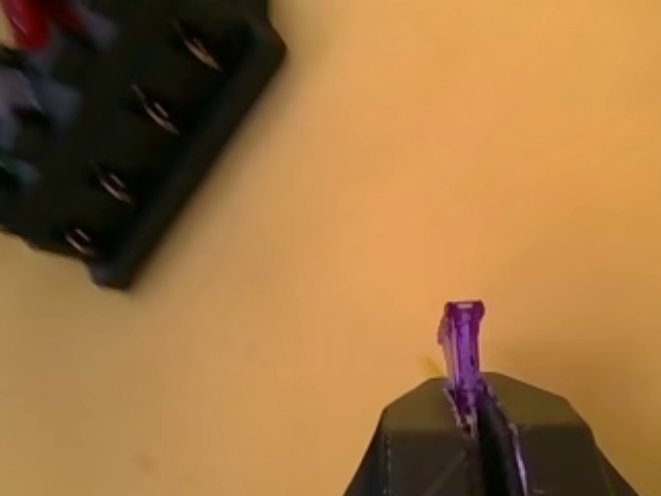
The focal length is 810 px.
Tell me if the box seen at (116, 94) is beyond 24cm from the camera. No
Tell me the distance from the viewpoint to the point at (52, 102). 15.6cm
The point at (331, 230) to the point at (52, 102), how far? 5.9cm
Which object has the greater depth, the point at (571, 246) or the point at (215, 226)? The point at (215, 226)
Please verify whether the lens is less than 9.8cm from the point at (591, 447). Yes
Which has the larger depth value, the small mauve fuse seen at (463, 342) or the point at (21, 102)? The point at (21, 102)
